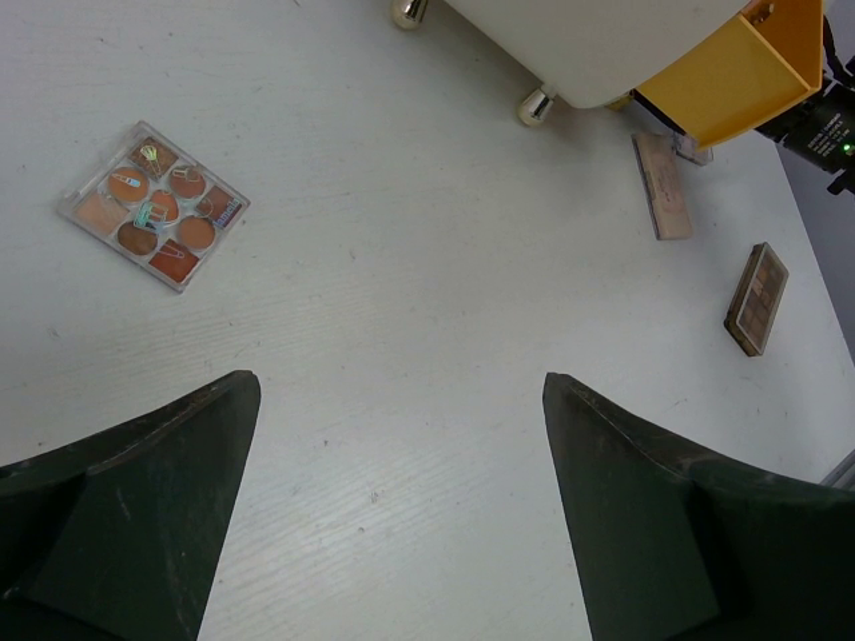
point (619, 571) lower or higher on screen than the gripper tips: Lower.
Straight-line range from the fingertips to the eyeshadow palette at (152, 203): 207 millimetres.
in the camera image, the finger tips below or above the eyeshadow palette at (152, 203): Below.
